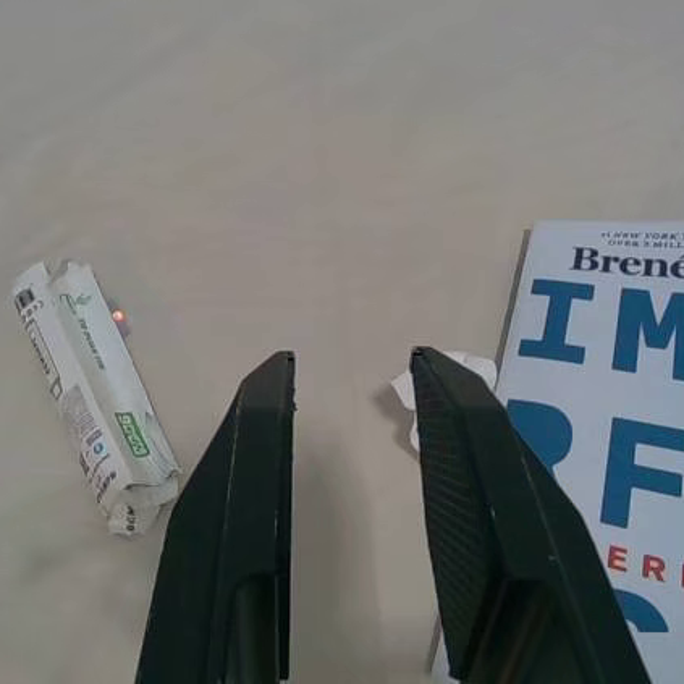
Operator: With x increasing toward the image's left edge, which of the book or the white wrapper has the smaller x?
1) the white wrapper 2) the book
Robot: 2
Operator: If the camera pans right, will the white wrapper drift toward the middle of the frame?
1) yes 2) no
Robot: 2
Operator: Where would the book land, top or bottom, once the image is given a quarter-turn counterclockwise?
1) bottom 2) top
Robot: 2
